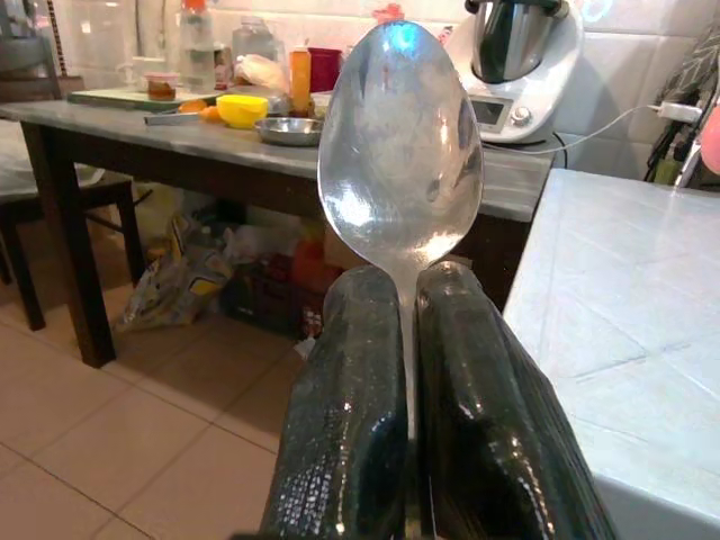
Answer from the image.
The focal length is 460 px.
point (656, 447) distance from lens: 0.211 m
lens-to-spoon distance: 0.115 m
